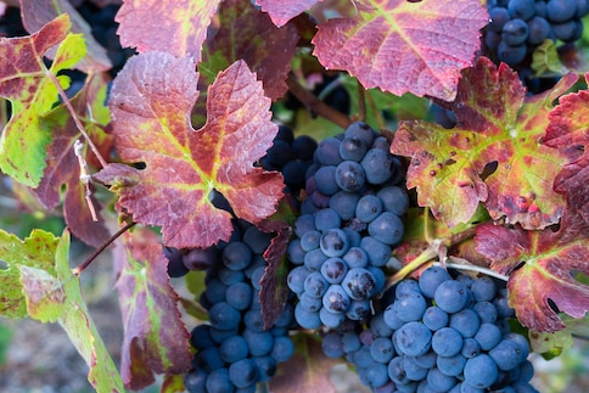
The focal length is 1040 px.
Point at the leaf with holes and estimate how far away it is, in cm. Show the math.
Location: (190, 150)
Edge pixels: (146, 52), (229, 235)
Apparent span = √((229 - 146)² + (235 - 52)²) = 201 px
Actual span ≈ 11.2 cm
Distance from the camera = focal length × actual span / apparent span = 1040 × 11.2 / 201 = 58.0 cm
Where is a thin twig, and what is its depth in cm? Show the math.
Location: (76, 118)
Edge pixels: (45, 67), (105, 167)
Apparent span = √((105 - 45)² + (167 - 67)²) = 117 px
Actual span ≈ 6.6 cm
Distance from the camera = focal length × actual span / apparent span = 1040 × 6.6 / 117 = 58.7 cm
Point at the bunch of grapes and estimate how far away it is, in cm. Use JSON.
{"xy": [444, 366], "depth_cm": 59.7}
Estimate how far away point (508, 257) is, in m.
0.58
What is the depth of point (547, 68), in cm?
65.8
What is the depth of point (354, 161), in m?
0.60
